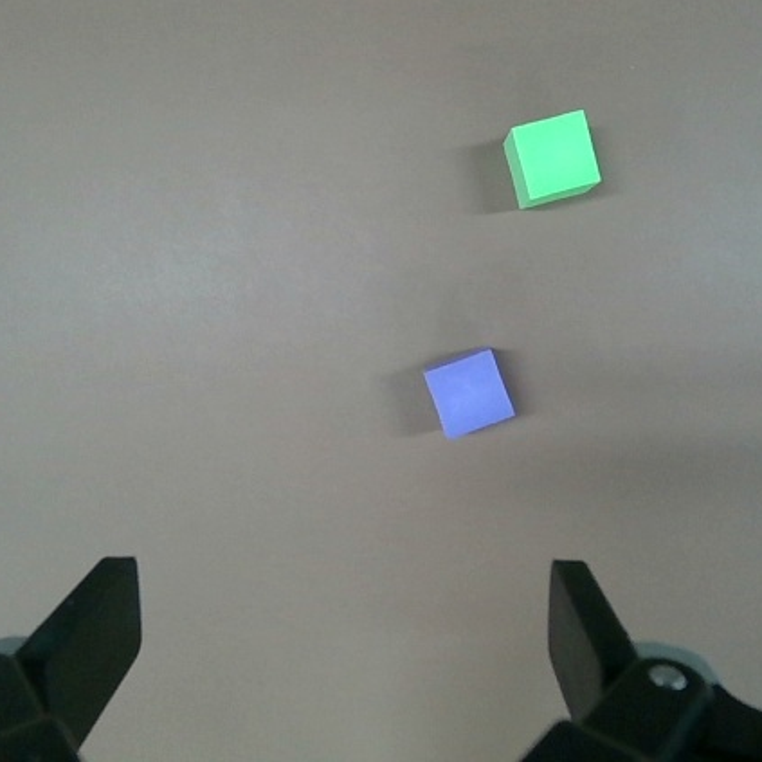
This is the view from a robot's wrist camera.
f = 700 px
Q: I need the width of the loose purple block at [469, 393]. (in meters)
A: I'd say 0.060 m.
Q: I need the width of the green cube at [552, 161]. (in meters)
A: I'd say 0.068 m.
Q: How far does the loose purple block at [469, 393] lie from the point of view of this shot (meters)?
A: Somewhere near 0.581 m.
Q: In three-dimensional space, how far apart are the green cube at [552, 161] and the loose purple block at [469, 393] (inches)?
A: It comes to 8.0 in.
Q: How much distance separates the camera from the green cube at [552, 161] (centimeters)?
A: Roughly 56.9 cm from the viewpoint.
